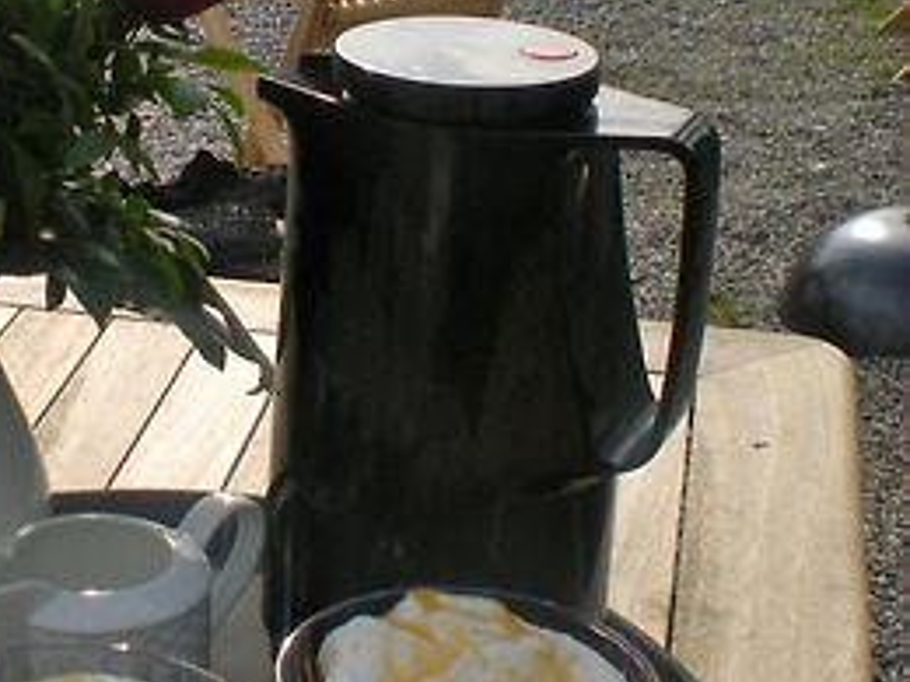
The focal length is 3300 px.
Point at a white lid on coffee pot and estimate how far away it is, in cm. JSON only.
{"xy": [467, 71], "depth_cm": 119.6}
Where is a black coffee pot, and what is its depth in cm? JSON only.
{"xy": [463, 313], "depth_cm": 119.5}
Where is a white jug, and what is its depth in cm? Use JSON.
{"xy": [110, 578], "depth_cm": 121.4}
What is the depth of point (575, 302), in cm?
120.2
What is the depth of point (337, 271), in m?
1.217
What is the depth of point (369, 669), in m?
1.088
